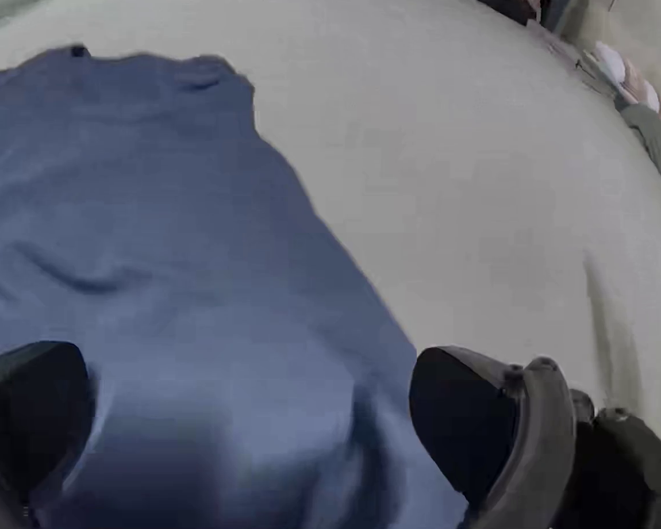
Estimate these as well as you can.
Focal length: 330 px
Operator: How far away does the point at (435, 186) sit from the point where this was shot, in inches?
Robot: Approximately 9.0 inches
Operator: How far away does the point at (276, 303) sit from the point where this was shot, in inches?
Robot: Approximately 5.6 inches
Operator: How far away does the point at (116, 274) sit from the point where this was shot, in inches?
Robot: Approximately 4.6 inches
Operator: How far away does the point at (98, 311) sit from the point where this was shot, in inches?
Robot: Approximately 4.2 inches
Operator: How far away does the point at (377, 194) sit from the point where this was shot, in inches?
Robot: Approximately 8.2 inches
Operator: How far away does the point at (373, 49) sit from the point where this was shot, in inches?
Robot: Approximately 12.9 inches
